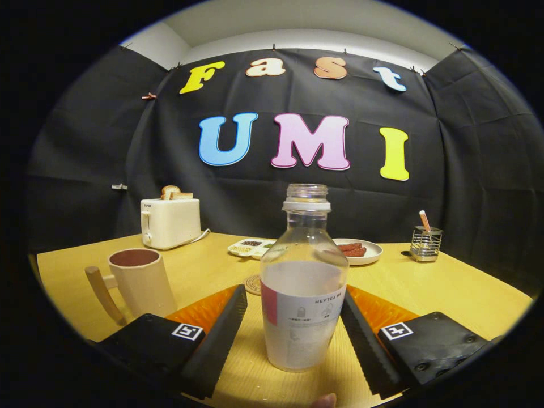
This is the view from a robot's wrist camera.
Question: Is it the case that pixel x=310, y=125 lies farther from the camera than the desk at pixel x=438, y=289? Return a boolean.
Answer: True

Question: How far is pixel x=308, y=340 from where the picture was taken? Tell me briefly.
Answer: The range from the camera to pixel x=308, y=340 is 3.8 inches.

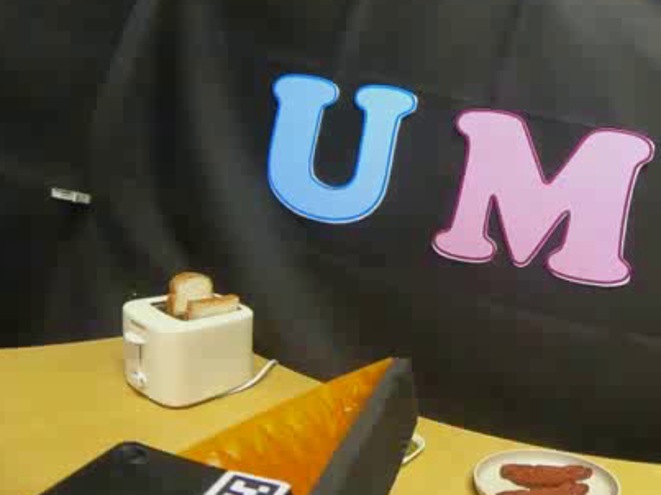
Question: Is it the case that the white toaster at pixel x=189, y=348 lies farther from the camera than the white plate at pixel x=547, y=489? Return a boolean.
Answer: True

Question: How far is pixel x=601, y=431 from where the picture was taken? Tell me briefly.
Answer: The range from the camera to pixel x=601, y=431 is 32.0 inches.

